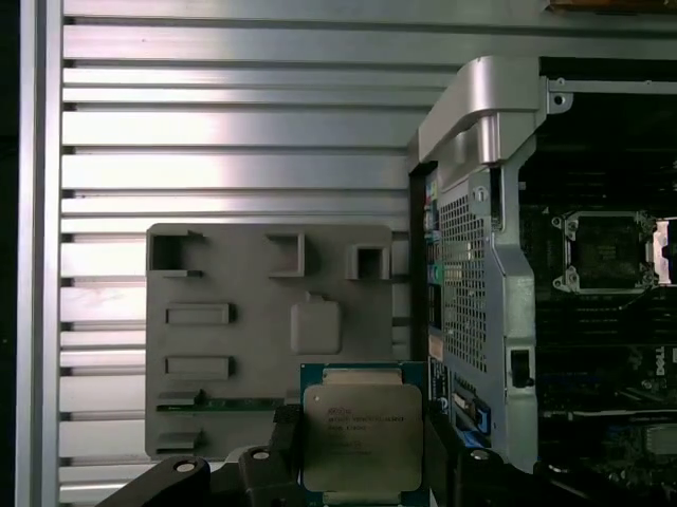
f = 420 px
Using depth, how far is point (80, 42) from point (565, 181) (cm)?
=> It comes to 45.9 cm.
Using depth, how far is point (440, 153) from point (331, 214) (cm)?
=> It comes to 11.7 cm.
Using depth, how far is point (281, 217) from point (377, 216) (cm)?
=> It comes to 8.8 cm.
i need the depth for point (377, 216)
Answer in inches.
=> Around 15.4 in.
